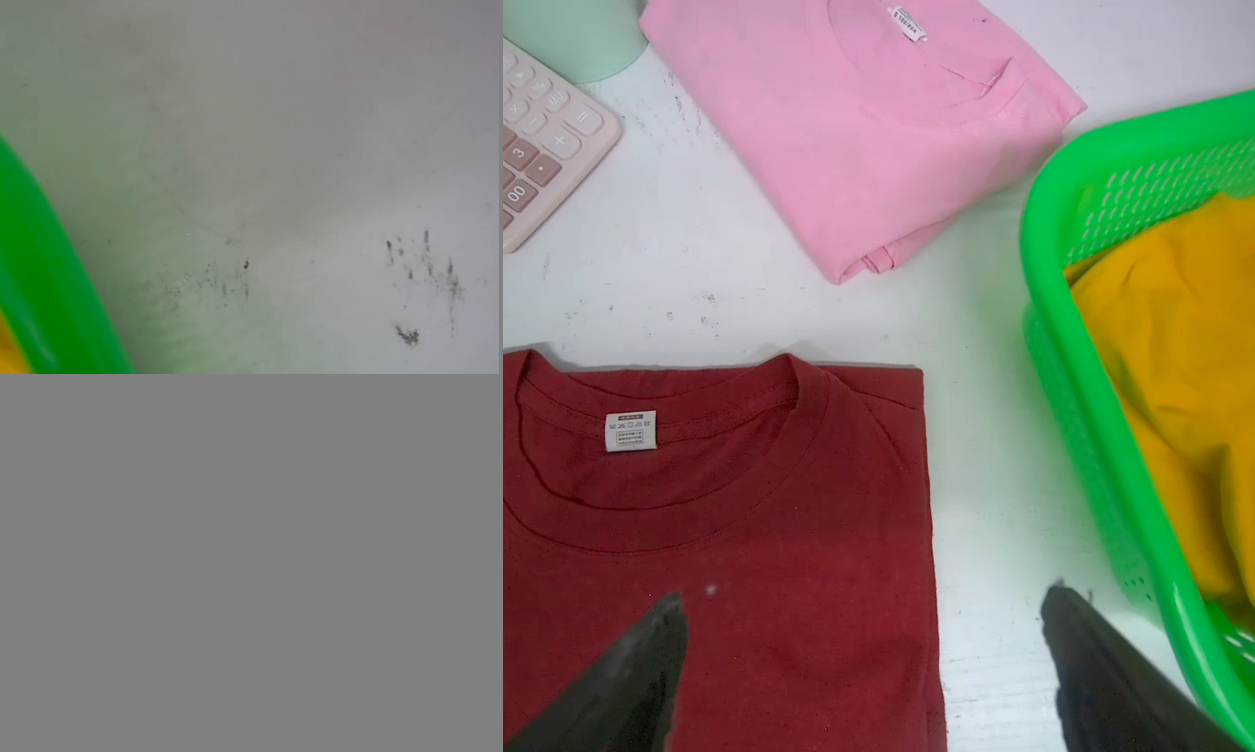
Input: depth of the spot at pixel 462,135
(in inches)
Output: 6.8 in
Input: What's the distance to the spot at pixel 15,22 from the camera position in inches?
Output: 4.9 in
Input: Is the spot at pixel 289,69 less than 3.4 in out from the lens? Write 1 for yes and 0 for no.
Output: 0
Input: The spot at pixel 243,119 from the spot at pixel 191,276, distance in inches?
Output: 2.7 in
Input: What distance separates the spot at pixel 191,276 from the camera in inches?
Output: 5.9 in
Input: Say the depth of the spot at pixel 243,119. (in inches)
Output: 5.9 in
Input: What's the distance from my viewpoint to the spot at pixel 411,99 in inches?
Output: 6.6 in
